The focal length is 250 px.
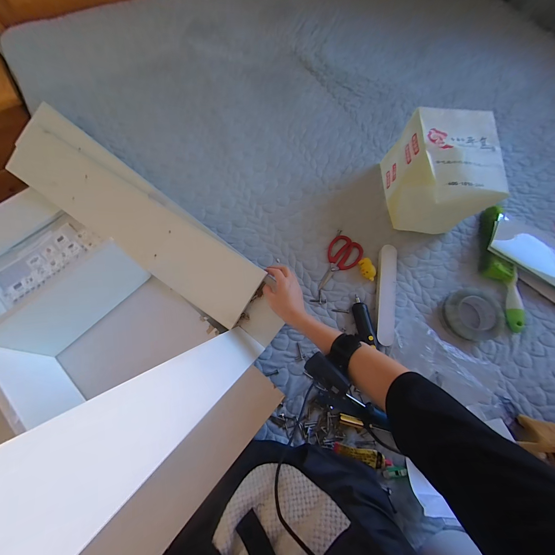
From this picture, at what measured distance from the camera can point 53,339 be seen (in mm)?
455

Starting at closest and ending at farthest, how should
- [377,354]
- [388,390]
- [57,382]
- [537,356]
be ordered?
[388,390] < [377,354] < [57,382] < [537,356]

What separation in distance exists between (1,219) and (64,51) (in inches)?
22.75

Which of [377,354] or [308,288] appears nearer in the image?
[377,354]

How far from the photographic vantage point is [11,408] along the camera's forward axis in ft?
1.065

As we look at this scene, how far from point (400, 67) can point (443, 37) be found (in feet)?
0.756

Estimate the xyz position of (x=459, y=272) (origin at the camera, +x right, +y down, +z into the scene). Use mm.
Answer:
(466, -14, 632)

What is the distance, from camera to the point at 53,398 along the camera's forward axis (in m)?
0.399

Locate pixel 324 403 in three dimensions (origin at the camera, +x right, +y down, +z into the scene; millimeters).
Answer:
(101, 272, 532)

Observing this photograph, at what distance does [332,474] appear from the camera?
40.1 centimetres

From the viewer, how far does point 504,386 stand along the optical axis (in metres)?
0.541

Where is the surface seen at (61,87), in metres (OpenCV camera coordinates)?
(-0.658, -0.579, 0.752)

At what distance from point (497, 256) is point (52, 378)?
966 mm

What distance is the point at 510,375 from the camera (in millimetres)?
554

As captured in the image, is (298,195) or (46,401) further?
(298,195)

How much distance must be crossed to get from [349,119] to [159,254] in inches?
28.26

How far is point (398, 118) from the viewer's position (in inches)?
31.09

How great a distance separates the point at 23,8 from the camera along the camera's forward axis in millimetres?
782

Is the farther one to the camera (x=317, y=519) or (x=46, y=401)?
(x=46, y=401)

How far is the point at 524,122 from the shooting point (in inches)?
29.90

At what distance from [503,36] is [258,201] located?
114.9cm

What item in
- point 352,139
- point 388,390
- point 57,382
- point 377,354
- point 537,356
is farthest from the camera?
point 352,139

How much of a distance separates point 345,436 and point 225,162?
29.86 inches
